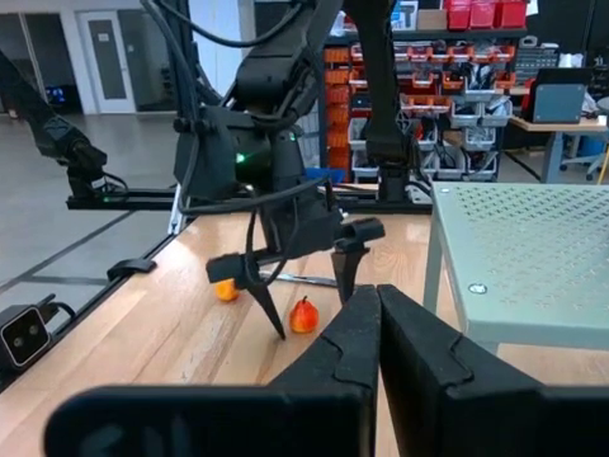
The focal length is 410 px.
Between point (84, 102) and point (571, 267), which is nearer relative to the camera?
point (571, 267)

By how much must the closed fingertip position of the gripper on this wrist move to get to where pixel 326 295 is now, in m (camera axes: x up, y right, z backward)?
(-0.061, 0.009, -0.391)

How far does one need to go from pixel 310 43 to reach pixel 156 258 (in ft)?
1.237

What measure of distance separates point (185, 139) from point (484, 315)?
26.8 centimetres

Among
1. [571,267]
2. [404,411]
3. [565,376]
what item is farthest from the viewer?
[565,376]

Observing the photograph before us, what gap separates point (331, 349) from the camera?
69 mm

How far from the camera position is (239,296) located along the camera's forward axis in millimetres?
507

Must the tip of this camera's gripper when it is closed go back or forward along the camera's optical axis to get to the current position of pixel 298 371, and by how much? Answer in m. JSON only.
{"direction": "back", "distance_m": 0.046}

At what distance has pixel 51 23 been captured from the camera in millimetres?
4708

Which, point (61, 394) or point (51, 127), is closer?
point (61, 394)

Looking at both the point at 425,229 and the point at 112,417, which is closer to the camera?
the point at 112,417

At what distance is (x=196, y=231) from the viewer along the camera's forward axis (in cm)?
70.9

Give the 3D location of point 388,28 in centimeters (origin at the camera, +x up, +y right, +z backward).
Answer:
(28.3, 12.0, -57.5)

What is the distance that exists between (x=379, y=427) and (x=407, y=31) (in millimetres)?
2175

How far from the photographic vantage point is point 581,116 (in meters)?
2.092

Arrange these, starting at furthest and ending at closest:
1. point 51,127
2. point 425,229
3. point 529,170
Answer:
point 529,170 > point 51,127 > point 425,229

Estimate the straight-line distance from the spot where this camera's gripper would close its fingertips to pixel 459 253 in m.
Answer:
0.162

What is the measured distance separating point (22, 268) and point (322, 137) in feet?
6.298

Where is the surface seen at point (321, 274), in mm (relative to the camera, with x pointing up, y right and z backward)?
(-61, 24, -545)

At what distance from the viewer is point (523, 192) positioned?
0.349 m

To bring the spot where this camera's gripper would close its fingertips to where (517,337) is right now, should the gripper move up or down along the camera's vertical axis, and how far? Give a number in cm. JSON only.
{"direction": "down", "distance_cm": 3.1}

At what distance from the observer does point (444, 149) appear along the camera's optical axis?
2.299 metres

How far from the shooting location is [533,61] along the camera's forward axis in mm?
3434

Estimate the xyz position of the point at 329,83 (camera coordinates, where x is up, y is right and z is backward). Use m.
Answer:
(0.906, 0.159, -2.569)

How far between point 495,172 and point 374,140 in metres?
1.862

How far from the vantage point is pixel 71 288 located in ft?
7.144

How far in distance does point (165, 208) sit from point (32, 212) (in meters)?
3.091
